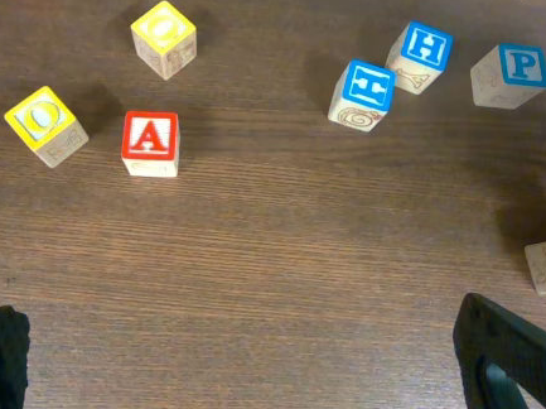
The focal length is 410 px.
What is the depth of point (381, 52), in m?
0.30
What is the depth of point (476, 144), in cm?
28.0
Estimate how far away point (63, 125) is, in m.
0.23
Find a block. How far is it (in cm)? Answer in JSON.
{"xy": [42, 119], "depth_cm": 23.5}
